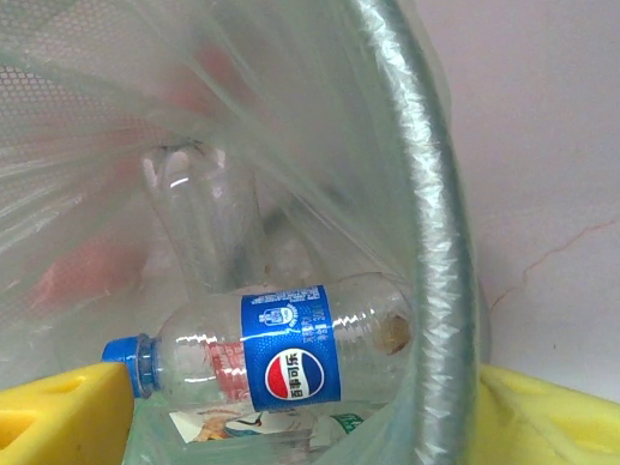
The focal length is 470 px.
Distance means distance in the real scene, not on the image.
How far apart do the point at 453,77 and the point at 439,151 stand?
32.7cm

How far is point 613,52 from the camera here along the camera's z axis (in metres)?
0.32

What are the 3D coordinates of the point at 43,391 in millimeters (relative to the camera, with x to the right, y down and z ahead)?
(-44, 27, 77)

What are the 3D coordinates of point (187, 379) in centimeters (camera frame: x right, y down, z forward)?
(-5.8, 7.0, 22.3)

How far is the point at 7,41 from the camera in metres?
0.19

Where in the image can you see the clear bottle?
[199, 219]

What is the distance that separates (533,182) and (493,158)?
3.2cm

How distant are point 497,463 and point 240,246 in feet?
0.62

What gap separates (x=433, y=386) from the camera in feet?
0.22

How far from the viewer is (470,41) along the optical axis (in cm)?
36.6

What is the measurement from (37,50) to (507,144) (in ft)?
0.97

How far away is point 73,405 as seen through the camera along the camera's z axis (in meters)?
0.07

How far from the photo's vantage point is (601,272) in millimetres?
300

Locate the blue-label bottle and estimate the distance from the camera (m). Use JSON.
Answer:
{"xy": [289, 363], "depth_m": 0.211}

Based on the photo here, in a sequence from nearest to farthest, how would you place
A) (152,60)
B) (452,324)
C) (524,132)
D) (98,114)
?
(452,324) → (152,60) → (98,114) → (524,132)

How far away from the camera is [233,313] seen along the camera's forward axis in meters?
0.23

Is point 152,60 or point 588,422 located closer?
point 588,422

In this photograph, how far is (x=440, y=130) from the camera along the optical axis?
2.89 inches

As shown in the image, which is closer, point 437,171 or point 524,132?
point 437,171
